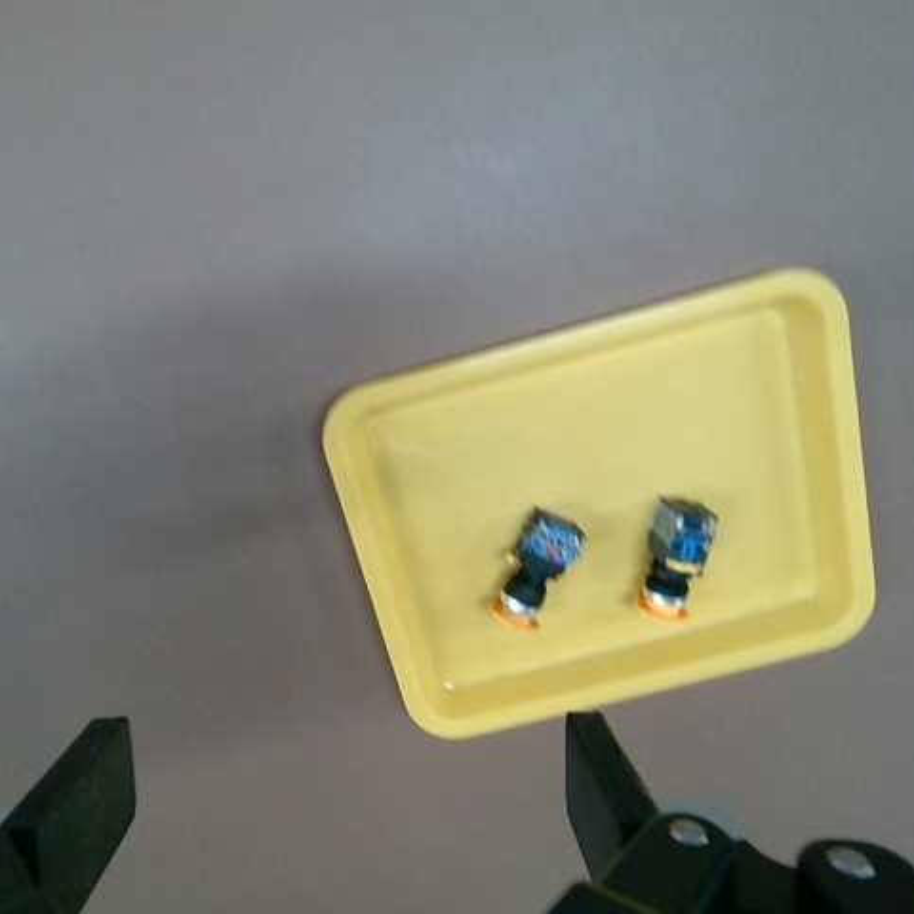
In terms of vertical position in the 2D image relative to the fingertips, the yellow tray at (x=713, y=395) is further up.
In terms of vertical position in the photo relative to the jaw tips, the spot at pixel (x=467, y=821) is further down.
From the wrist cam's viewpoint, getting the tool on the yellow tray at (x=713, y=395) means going up.
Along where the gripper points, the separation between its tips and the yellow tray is 0.33 m.
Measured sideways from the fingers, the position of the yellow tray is 0.22 m right.
